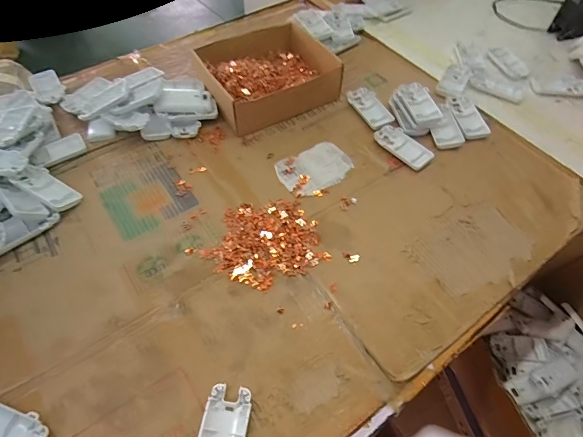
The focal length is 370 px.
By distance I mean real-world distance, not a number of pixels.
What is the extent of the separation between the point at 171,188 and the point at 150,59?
1.101 feet

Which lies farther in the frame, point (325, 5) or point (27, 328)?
point (325, 5)

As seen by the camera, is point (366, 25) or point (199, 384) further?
point (366, 25)

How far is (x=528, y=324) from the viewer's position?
0.720m

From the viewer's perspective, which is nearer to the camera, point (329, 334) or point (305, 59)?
point (329, 334)

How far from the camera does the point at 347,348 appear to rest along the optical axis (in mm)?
432

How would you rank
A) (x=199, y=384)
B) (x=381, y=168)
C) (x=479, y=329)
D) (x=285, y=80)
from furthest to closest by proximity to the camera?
(x=285, y=80) > (x=381, y=168) > (x=479, y=329) > (x=199, y=384)

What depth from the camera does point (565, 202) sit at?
21.86 inches

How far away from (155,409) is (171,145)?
1.248 feet

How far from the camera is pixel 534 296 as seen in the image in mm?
825

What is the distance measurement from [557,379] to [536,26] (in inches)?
27.82

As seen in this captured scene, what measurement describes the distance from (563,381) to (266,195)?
0.607 m

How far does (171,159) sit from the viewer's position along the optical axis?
1.916ft

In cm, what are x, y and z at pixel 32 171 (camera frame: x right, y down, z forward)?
(-36.7, -6.7, 53.1)

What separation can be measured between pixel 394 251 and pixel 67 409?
41.6 cm

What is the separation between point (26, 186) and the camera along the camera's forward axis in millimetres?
510

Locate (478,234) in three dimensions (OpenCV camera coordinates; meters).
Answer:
(0.265, 0.022, 0.529)

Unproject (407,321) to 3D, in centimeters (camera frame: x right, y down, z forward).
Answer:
(13.9, 12.4, 45.1)

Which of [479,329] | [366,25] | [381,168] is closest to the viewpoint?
[479,329]

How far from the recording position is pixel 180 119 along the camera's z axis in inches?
23.92

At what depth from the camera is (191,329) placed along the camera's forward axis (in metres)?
0.439

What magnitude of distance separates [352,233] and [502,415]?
0.377m

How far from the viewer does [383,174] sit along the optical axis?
0.574m
